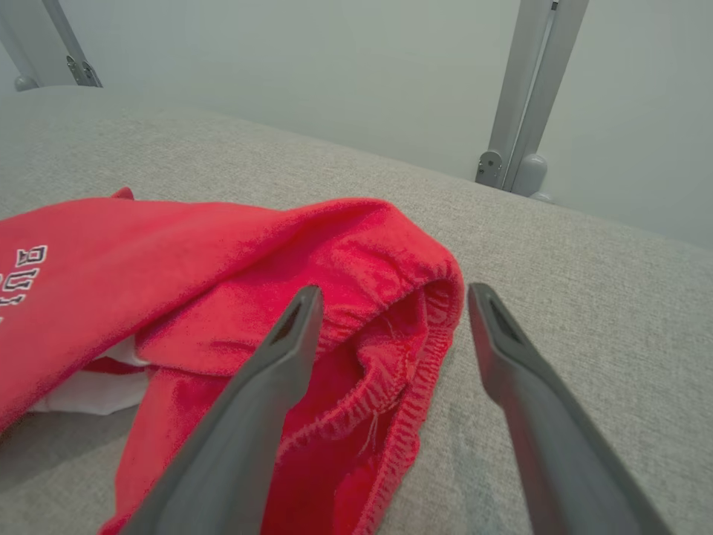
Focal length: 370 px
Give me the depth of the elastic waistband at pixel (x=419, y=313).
approximately 5.7 in
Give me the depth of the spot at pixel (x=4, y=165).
approximately 11.9 in
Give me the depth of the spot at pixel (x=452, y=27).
approximately 17.0 in
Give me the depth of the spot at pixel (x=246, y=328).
approximately 5.4 in
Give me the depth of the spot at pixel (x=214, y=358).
approximately 5.2 in
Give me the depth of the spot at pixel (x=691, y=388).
approximately 6.1 in
